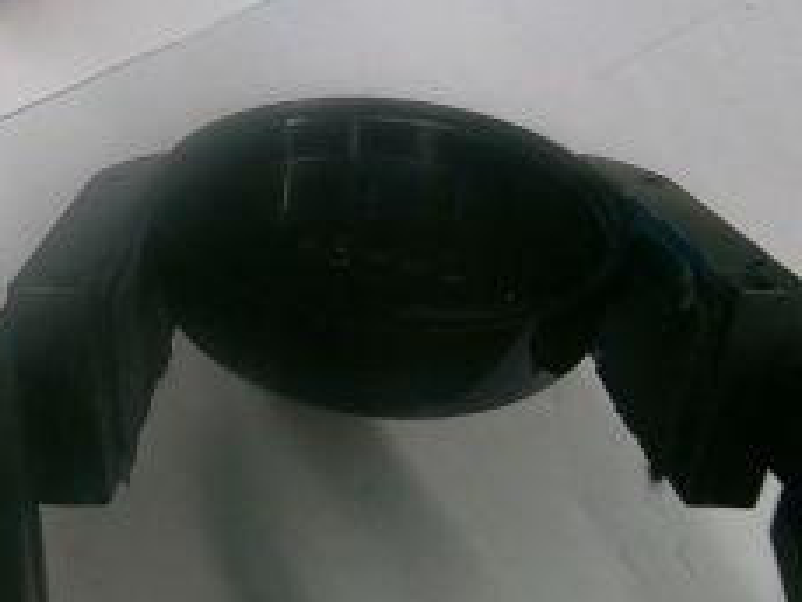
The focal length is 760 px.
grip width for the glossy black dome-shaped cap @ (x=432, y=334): 2.0 in
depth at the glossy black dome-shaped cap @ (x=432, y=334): 2.8 in
